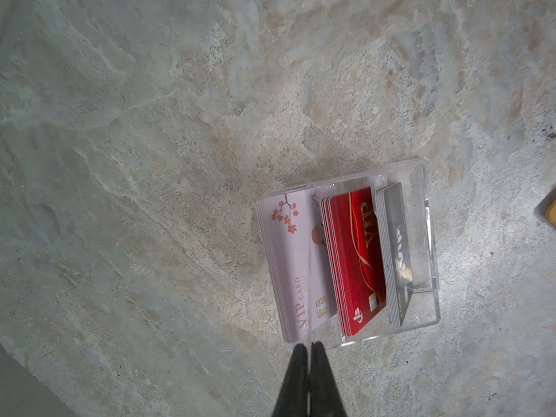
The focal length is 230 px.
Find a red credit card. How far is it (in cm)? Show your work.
Location: (348, 216)
Opposite edges: (345, 193), (366, 323)
Span in pixels = sqrt((366 - 345)^2 + (323 - 193)^2) = 132 px
True span ≈ 8.4 cm
Depth = focal length * true span / span in pixels = 230 * 8.4 / 132 = 14.6 cm
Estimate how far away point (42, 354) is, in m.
0.266
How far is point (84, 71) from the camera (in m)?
0.205
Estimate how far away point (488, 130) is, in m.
0.177
